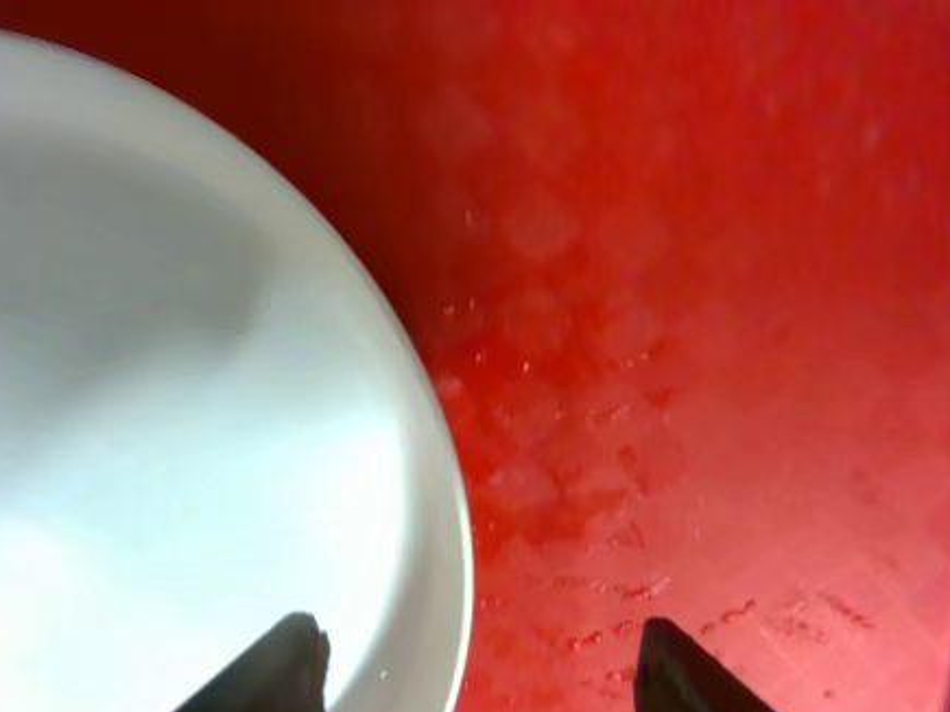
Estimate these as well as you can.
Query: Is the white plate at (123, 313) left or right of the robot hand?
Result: That's left.
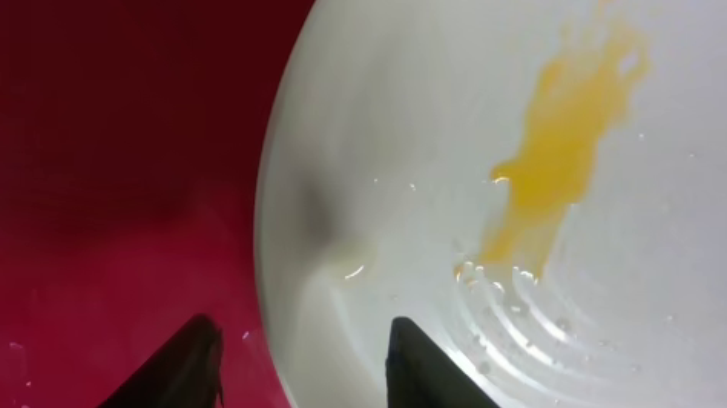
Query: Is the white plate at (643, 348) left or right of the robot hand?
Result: That's right.
